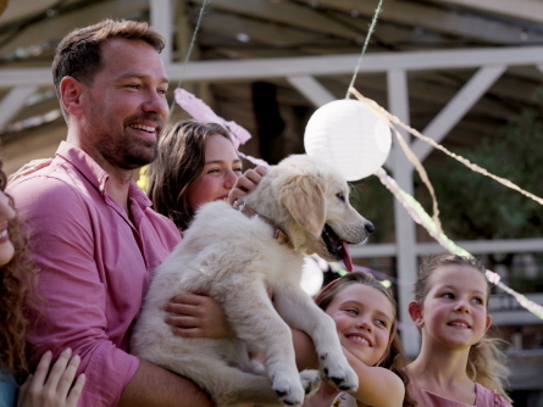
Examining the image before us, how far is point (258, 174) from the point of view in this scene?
3052mm

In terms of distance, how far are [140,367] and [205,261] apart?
0.43 meters

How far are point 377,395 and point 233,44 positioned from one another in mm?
8367

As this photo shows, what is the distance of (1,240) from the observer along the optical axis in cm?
200

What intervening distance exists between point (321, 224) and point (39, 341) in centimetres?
102

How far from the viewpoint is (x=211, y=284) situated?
2636mm

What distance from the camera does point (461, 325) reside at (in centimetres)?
375

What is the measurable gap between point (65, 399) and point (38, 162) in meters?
0.89

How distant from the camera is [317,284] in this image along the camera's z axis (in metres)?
6.08

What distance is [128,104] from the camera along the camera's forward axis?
2666 mm

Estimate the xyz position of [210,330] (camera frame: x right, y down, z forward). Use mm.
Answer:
(-179, 374, 2589)

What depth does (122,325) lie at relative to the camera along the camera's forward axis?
2.55 metres

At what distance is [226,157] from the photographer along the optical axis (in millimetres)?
3661

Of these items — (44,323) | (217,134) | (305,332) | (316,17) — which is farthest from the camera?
(316,17)

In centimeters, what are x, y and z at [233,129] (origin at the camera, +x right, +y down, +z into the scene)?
(-21, -41, 497)

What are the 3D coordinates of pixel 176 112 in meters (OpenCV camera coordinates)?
(-1.00, -0.95, 9.25)

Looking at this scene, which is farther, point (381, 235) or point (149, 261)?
point (381, 235)

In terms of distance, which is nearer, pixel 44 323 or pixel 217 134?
pixel 44 323

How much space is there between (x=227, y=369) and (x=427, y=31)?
7.85 meters

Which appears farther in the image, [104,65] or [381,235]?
[381,235]

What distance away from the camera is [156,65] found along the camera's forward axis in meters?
2.75

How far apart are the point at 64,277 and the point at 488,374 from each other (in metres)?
2.57

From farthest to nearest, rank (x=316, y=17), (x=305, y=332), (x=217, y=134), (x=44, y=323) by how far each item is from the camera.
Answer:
(x=316, y=17) → (x=217, y=134) → (x=305, y=332) → (x=44, y=323)
